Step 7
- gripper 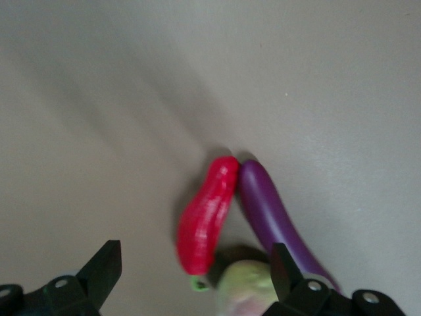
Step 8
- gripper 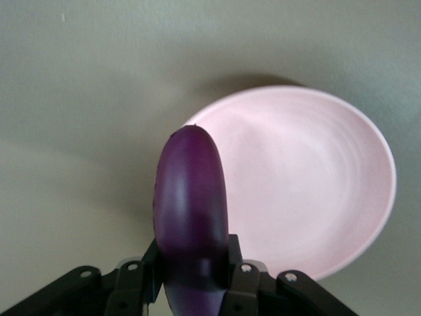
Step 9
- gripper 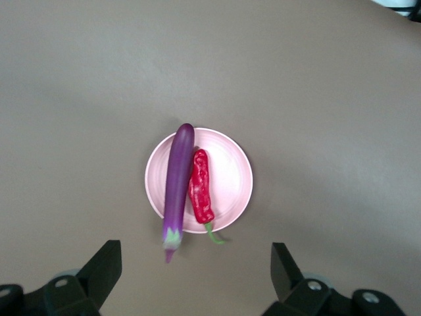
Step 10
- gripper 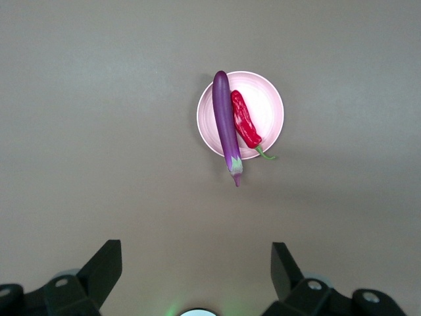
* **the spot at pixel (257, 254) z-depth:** 68 centimeters
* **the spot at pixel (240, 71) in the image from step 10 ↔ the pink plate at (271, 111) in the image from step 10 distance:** 12 centimeters
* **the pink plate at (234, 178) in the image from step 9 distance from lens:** 48 centimeters
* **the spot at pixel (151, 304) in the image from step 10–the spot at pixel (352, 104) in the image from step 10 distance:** 74 centimeters
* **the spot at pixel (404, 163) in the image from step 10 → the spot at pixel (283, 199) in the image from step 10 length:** 32 centimeters
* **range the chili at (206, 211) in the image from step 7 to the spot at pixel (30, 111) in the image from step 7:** 21 centimeters
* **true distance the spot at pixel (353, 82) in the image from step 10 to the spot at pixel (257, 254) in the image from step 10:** 49 centimeters
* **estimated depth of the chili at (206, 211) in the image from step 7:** 25 centimeters
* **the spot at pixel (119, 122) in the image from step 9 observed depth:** 49 centimeters
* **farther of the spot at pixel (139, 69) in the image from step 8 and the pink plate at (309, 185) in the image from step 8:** the pink plate at (309, 185) in the image from step 8
